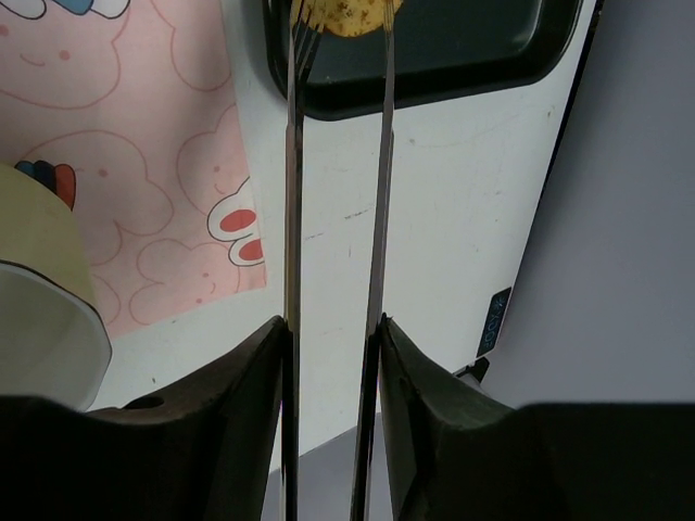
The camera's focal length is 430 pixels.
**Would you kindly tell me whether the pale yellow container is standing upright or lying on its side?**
It appears to be lying on its side.

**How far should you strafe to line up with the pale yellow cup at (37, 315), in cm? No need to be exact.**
Left by 9 cm.

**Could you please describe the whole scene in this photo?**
A gripper with two long metal fork-like utensils reaches over a white surface towards a round yellowish item on a dark tray. To the left are a pink mat printed with cartoon characters and a pale yellow container, and a plain grey area lies beyond the surface on the right.

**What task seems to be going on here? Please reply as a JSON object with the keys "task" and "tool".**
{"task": "picking up or placing a round yellowish item at a dark tray", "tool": "two long metal fork-like utensils held by a gripper"}

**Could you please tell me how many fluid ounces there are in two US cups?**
There are 16 US fluid ounces in two US cups.

